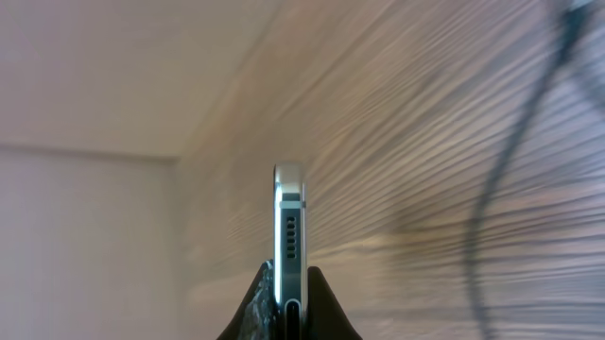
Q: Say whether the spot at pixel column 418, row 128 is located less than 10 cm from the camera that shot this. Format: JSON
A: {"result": false}
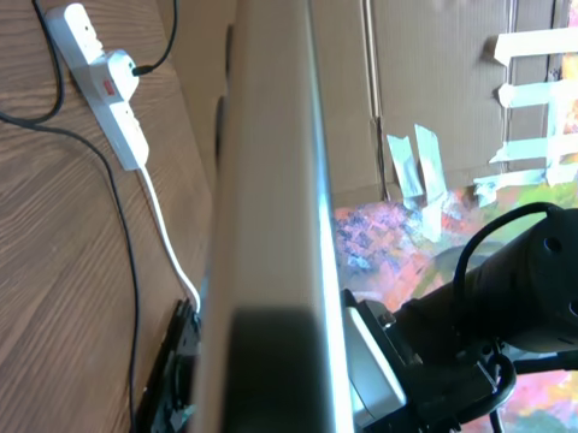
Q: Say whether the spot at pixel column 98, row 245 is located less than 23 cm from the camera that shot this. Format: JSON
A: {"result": false}
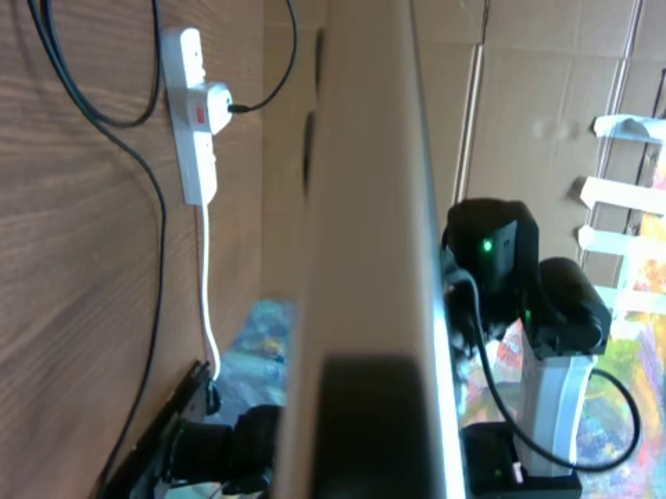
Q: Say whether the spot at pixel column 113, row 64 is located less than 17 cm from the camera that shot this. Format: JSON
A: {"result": false}
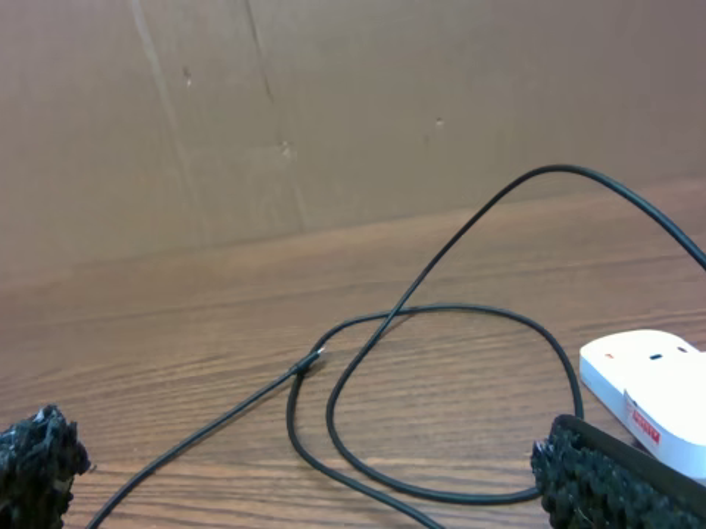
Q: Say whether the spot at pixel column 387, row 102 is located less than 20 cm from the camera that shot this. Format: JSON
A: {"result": false}
